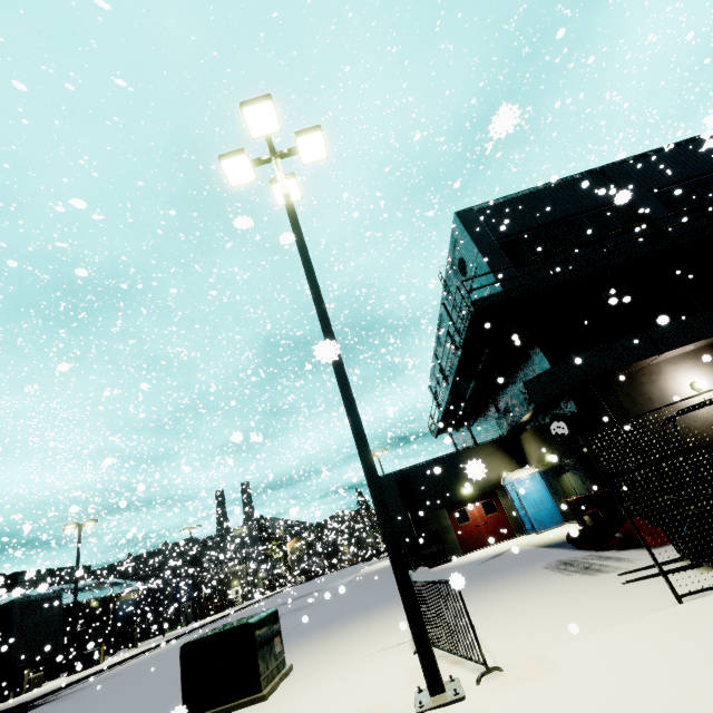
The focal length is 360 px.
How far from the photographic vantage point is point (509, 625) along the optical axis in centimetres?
581

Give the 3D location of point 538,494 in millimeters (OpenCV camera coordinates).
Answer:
(9085, 6862, 17781)

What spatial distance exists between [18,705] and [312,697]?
23.0 metres

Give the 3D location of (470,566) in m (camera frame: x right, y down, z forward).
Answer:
(4.45, 8.19, 13.90)

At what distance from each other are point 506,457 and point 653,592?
16.2m

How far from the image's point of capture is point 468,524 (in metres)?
19.4

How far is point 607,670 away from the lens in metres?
3.24

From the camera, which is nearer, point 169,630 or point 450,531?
point 450,531

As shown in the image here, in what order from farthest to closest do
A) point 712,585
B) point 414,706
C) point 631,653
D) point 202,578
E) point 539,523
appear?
point 202,578 > point 539,523 > point 712,585 > point 414,706 > point 631,653

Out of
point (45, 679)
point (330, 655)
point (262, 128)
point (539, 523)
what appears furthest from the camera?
point (45, 679)

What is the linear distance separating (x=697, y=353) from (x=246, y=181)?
17309 mm

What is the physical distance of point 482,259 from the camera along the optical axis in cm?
1705

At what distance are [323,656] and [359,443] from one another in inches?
207

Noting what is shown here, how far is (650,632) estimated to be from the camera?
3701mm

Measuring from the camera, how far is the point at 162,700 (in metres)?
9.43

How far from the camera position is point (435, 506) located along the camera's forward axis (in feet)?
65.3

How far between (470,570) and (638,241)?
1630cm

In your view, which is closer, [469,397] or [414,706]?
[414,706]

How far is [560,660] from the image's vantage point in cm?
371

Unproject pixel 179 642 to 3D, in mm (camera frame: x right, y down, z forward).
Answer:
(-12716, 20578, 25672)

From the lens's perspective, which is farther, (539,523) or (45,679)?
(45,679)

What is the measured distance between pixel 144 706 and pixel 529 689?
36.6 feet

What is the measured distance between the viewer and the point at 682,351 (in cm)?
1334
